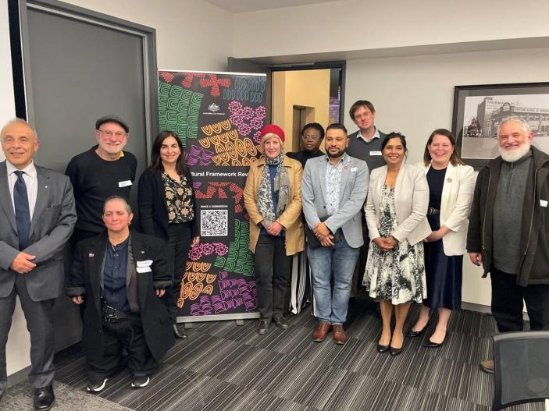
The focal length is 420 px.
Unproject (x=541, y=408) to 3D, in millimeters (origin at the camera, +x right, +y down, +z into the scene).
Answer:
(1504, 1143, 2379)

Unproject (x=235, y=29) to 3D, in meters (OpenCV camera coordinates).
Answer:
(-0.40, -1.80, 4.34)

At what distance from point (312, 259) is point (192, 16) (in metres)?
2.42

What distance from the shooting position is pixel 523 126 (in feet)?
7.61

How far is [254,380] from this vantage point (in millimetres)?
2666

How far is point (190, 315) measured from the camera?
3431mm

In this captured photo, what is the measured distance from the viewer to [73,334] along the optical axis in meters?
3.12

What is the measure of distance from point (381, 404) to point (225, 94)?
7.82ft

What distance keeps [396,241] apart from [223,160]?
4.70 ft

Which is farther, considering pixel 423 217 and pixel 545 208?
pixel 423 217

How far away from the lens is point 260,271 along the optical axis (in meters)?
3.32

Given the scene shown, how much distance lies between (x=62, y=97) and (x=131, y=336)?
1651 millimetres

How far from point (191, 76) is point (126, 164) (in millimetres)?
864

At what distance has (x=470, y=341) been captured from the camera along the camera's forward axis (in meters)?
3.18

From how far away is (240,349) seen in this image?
10.0 feet

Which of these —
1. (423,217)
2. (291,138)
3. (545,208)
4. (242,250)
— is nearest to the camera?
(545,208)

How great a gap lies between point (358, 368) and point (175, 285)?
1440 mm

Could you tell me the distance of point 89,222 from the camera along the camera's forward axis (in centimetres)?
274

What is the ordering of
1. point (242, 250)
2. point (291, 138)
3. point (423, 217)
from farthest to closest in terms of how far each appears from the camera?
point (291, 138) > point (242, 250) > point (423, 217)

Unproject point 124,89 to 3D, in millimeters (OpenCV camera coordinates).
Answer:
(-1165, -905, 3314)

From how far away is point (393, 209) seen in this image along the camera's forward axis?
283cm

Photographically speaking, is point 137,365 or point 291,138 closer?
point 137,365

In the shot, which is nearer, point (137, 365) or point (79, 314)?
point (137, 365)
